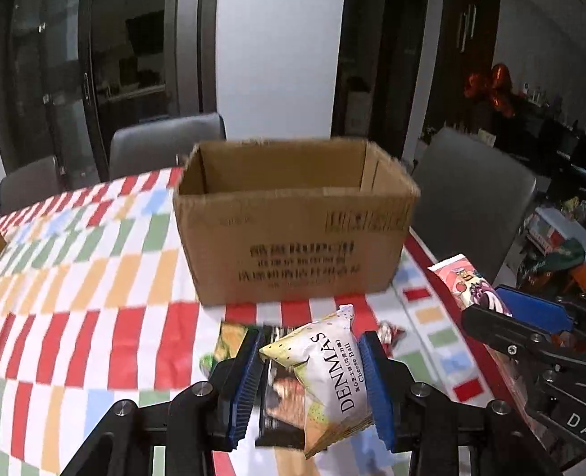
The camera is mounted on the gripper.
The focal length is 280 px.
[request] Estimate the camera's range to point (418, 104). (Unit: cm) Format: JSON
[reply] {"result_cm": 222.6}
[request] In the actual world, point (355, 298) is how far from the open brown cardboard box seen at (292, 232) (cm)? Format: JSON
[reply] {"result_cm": 13.5}
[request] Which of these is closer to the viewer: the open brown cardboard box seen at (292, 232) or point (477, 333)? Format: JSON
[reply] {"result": "point (477, 333)"}
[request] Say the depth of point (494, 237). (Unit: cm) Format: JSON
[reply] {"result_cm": 56.3}
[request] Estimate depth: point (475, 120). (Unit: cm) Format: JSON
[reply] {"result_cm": 205.9}
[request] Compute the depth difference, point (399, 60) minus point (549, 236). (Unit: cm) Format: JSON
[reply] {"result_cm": 122.6}
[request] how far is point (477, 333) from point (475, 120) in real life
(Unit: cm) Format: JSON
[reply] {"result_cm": 280.5}
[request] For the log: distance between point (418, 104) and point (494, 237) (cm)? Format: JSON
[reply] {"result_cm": 220.3}
